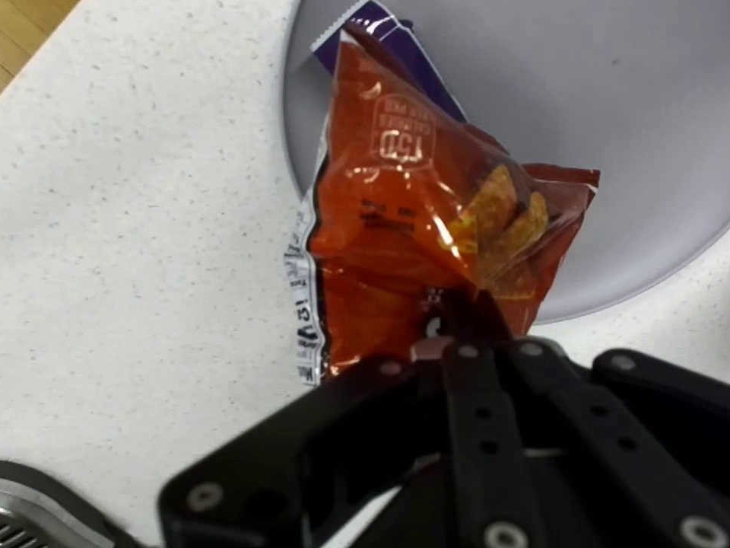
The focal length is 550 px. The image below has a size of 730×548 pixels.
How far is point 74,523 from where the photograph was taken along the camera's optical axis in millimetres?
440

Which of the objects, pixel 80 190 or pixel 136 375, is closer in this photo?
pixel 80 190

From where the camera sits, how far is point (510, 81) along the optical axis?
0.280m

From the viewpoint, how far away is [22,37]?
107.0cm

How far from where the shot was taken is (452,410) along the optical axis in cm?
9.6

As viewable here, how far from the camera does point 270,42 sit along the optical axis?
27.1 centimetres

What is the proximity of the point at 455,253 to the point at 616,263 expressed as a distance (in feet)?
0.740

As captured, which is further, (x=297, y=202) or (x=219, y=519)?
(x=297, y=202)

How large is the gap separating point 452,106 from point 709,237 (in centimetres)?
17.8

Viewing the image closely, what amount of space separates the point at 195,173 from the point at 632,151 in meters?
0.240

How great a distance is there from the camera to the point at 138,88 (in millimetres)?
282

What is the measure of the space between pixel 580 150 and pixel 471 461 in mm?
258

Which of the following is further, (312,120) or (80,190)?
(80,190)

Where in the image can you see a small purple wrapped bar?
(403, 49)

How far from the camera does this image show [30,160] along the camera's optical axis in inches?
11.89

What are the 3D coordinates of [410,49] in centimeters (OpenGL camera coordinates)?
(2.1, 10.3, -25.3)

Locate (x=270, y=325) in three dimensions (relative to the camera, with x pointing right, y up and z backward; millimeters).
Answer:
(-62, -34, -367)

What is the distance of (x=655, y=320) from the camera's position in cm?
37.1
